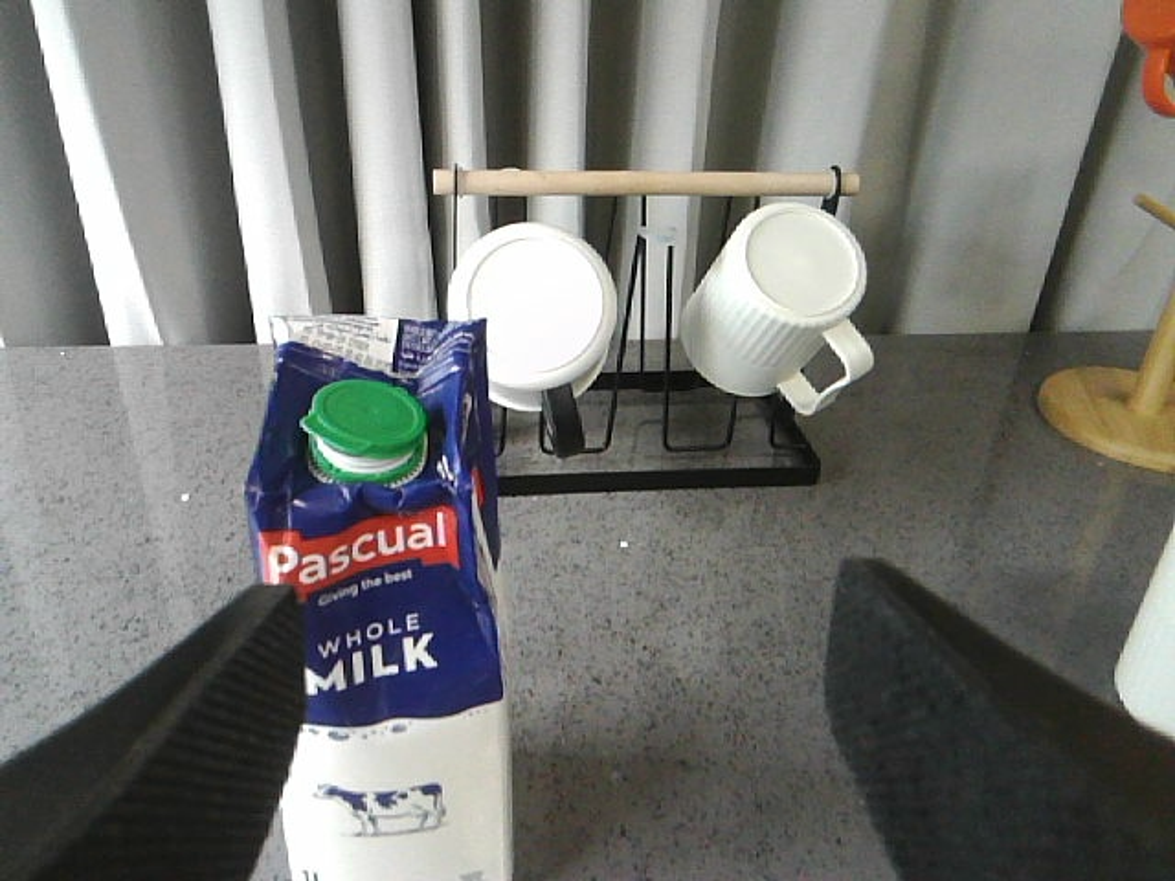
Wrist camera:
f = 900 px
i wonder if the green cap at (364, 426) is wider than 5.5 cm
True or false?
false
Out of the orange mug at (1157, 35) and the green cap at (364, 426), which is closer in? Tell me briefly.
Should be the green cap.
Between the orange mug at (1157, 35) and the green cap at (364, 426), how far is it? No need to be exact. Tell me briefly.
Estimated: 48 cm.
